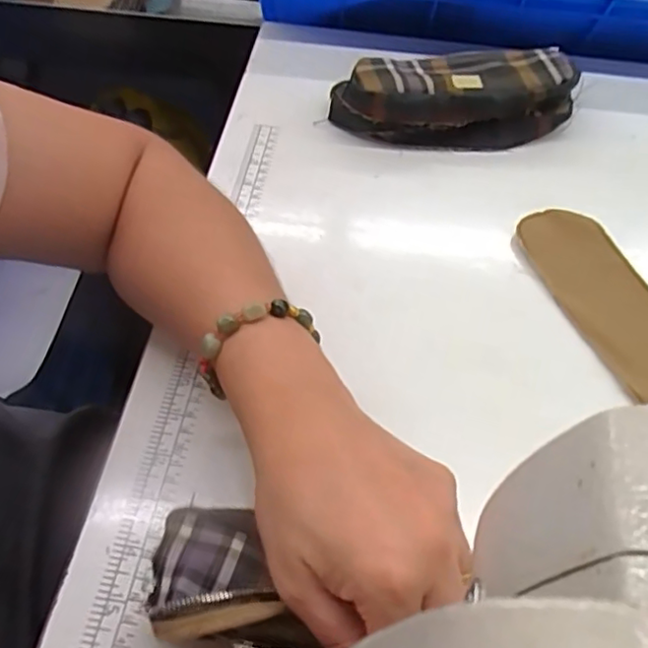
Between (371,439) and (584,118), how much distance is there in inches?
16.45

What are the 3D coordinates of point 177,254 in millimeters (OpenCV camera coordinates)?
(-81, -38, 338)

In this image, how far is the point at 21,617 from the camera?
0.388m

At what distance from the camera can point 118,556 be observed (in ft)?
0.998

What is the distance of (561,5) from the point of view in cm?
56.2

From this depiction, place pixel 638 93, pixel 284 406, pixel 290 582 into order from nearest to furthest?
pixel 290 582 → pixel 284 406 → pixel 638 93

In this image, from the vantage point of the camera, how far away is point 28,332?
0.812m

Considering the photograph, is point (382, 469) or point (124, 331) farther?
point (124, 331)

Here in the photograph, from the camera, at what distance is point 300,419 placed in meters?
0.273

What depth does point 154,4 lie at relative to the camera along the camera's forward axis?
2.304 ft

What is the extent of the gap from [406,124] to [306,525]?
0.351 metres

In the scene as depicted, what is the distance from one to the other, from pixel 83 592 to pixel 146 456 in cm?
7.3

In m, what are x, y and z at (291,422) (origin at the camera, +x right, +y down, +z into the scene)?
(-0.014, 0.044, 0.273)

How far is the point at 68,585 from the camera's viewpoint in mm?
294

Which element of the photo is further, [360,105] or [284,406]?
[360,105]

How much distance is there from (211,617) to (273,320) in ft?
0.450

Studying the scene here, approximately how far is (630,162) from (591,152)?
3.3 cm

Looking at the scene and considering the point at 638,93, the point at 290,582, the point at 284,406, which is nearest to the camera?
the point at 290,582

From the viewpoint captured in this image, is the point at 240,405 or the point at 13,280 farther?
the point at 13,280

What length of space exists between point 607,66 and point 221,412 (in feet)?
1.716

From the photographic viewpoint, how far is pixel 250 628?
0.263m

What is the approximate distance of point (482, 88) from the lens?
497mm

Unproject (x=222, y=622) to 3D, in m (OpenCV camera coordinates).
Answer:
(-0.043, 0.125, 0.256)
